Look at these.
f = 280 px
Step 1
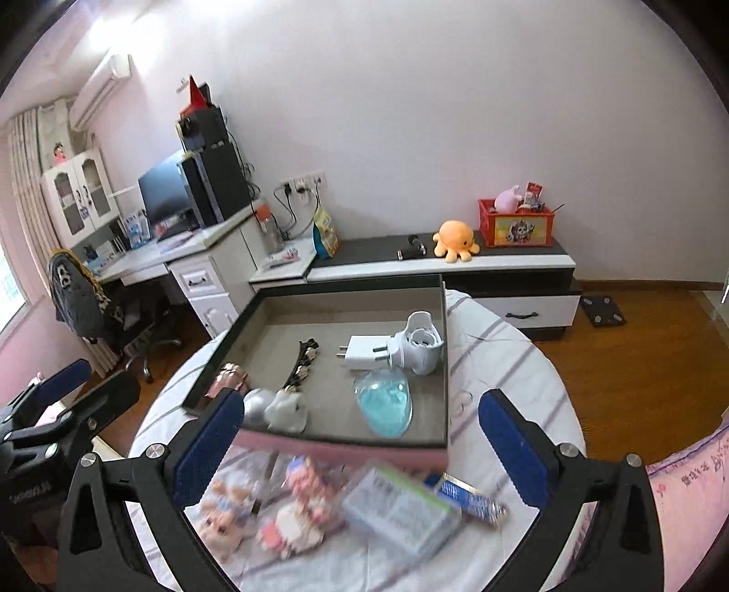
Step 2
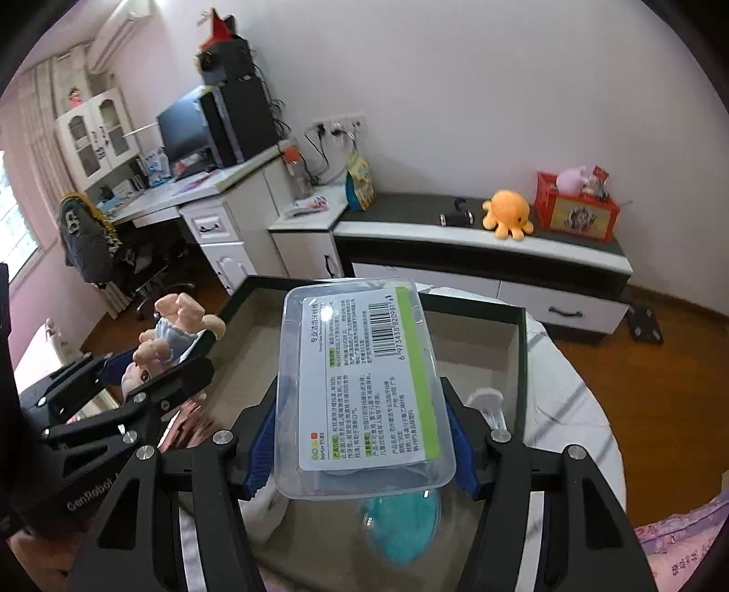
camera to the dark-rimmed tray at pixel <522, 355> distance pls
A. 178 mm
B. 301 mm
A
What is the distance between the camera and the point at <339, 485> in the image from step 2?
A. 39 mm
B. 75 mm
B
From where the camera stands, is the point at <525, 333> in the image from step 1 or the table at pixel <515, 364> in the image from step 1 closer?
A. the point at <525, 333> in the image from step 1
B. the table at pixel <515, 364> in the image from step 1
B
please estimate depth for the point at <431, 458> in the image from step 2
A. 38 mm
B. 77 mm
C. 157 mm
B
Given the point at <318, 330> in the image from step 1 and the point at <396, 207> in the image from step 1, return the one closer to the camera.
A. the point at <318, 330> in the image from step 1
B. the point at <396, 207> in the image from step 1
A
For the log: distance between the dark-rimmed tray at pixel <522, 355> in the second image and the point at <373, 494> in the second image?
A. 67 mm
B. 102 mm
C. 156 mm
C
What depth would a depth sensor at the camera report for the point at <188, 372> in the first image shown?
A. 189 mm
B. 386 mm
B
